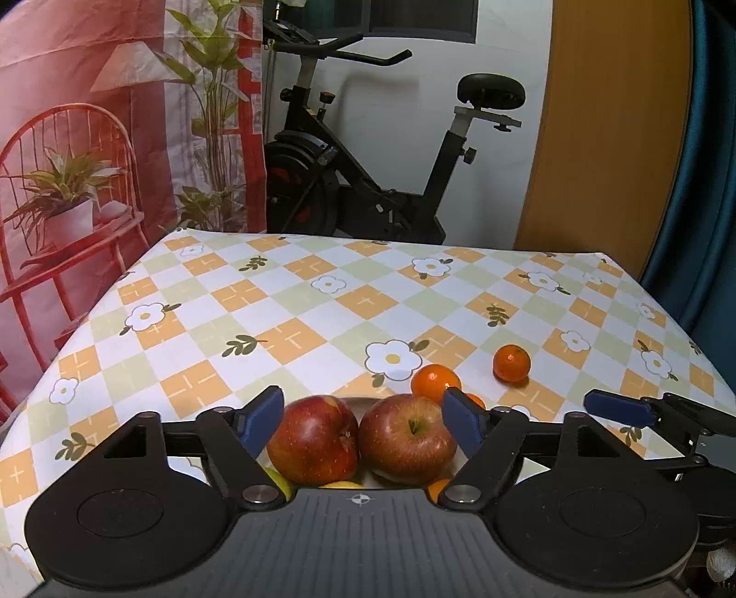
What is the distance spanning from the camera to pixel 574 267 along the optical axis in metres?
0.538

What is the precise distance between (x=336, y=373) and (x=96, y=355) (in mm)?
276

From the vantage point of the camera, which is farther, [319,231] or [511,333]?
[319,231]

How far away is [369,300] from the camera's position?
1.368 ft

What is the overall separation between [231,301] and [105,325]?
0.173 m

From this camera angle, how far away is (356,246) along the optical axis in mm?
536

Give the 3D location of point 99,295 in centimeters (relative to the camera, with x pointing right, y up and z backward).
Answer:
(-68.4, 4.1, -71.2)

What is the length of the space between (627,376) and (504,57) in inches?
45.46

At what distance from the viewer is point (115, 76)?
1.687 feet

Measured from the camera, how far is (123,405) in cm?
25.8

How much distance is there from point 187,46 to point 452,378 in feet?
3.375

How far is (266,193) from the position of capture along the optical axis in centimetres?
128.7

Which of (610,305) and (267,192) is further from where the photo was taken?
(267,192)

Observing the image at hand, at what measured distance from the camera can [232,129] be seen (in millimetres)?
938

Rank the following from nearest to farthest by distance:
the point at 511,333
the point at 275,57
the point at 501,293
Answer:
the point at 511,333 < the point at 501,293 < the point at 275,57

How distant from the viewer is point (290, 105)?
107.4 centimetres

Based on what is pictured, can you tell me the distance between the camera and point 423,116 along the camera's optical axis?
1162 mm

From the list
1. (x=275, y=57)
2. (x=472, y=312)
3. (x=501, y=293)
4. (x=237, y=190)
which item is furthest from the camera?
(x=275, y=57)

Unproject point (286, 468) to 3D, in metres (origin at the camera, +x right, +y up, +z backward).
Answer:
(-0.045, -0.095, -0.191)

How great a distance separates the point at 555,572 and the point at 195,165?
1.096 meters

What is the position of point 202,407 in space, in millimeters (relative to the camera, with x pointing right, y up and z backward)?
(-139, -85, -271)

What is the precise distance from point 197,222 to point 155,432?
3.408ft

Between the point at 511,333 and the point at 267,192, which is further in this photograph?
the point at 267,192
